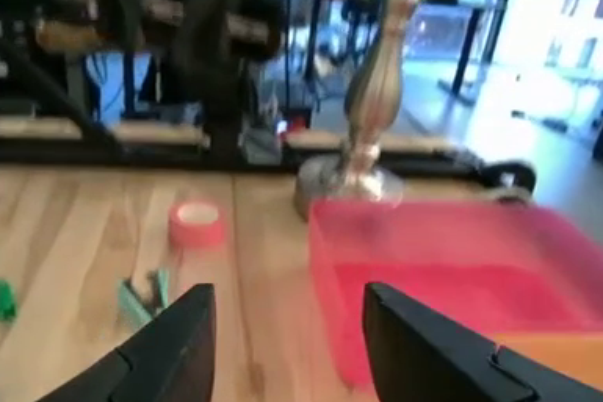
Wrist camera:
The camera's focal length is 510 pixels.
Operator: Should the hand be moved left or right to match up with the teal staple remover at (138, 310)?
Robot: Left, no doubt.
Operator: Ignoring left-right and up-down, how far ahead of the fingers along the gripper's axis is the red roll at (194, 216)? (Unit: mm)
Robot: About 413 mm.
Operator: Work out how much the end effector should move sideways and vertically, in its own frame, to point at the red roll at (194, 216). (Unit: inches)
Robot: You'd move 3 in to the left and 5 in down.
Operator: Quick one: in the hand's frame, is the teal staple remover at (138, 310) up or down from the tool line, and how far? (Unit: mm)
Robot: Go 155 mm down.
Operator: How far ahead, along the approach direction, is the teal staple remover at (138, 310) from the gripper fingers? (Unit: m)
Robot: Close to 0.27 m.
